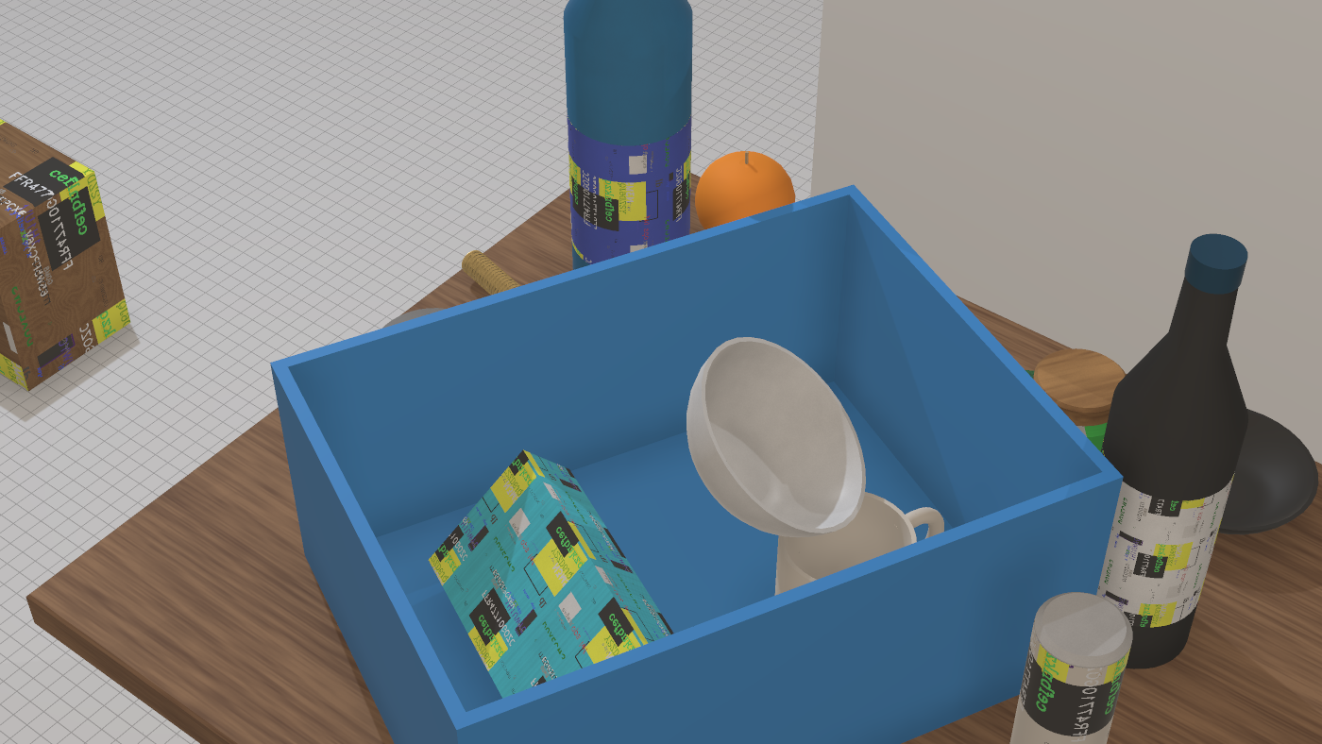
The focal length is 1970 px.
Is distance camera to the bowl near x=774, y=441 smaller than 0.6 meters? no
Calculate the distance from the spot at pixel x=746, y=142 to the box near x=542, y=580. I need it in m. Reply in plain English. Looks like 2.02 meters.
Nearer to camera: the box near x=542, y=580, or the spot at pixel x=506, y=96? Reply in plain English. The box near x=542, y=580 sits closer.
Between the spot at pixel x=957, y=520 and the bottle near x=1176, y=457, what's closest to the camera? Reply in plain English. The bottle near x=1176, y=457 is closer.
Which has the larger depth value, the spot at pixel x=1315, y=446 or the spot at pixel x=515, y=572? Reply in plain English. The farther one is the spot at pixel x=1315, y=446.
